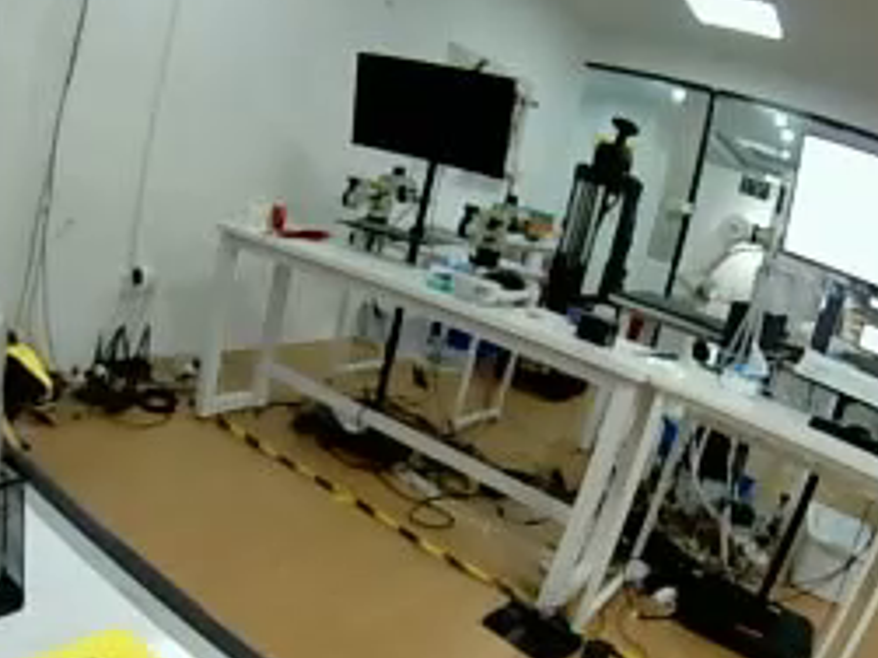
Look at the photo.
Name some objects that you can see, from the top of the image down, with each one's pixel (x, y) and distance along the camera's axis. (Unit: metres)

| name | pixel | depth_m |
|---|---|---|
| black monitor | [442, 113] | 2.374 |
| white desk | [617, 372] | 1.674 |

